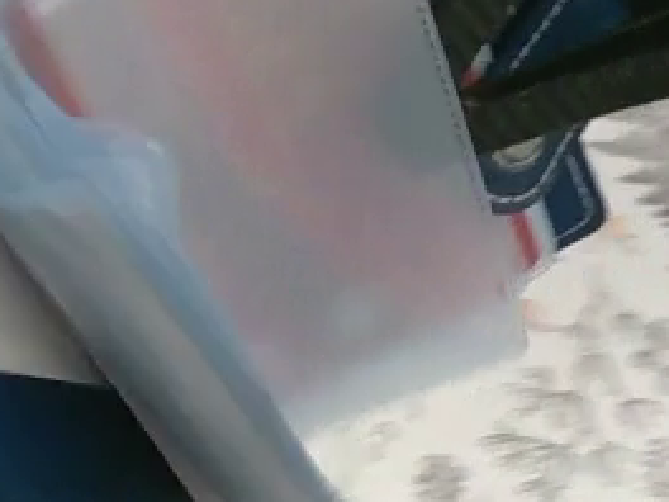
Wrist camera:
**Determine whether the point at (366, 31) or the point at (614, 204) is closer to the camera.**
point at (366, 31)

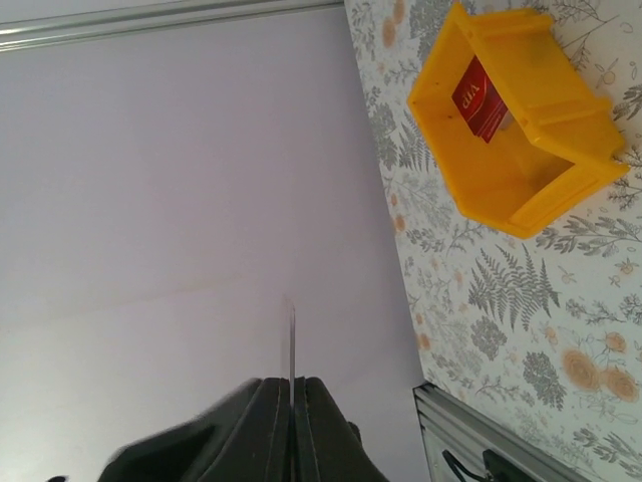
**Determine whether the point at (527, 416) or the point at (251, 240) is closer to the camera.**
point at (527, 416)

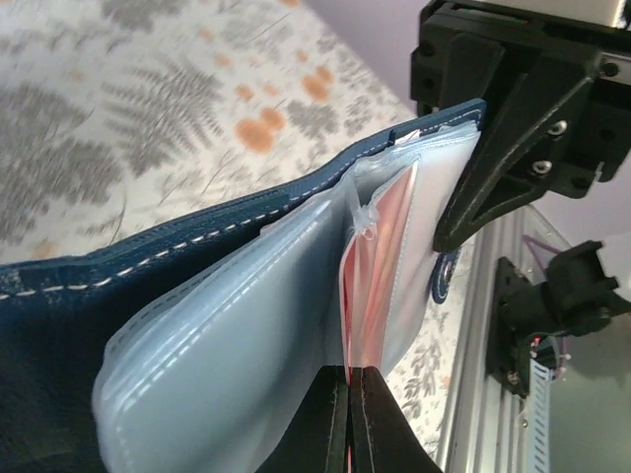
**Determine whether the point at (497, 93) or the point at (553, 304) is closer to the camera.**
point at (497, 93)

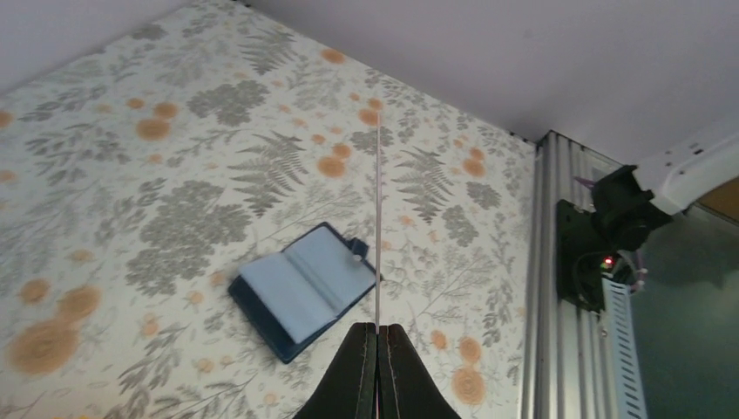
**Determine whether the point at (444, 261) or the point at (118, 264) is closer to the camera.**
point at (118, 264)

